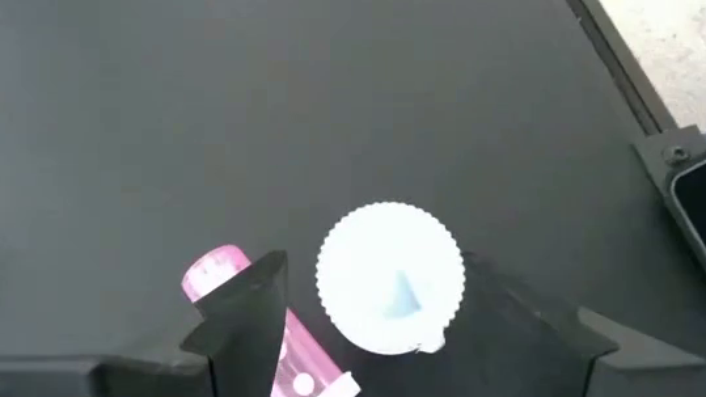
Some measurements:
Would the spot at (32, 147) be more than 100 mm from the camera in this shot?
Yep
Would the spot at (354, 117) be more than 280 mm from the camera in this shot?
Nope
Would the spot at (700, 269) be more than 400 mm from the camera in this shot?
Nope
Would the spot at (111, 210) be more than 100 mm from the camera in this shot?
Yep
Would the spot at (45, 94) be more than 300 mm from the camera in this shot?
Nope
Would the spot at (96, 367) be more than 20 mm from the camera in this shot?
Yep
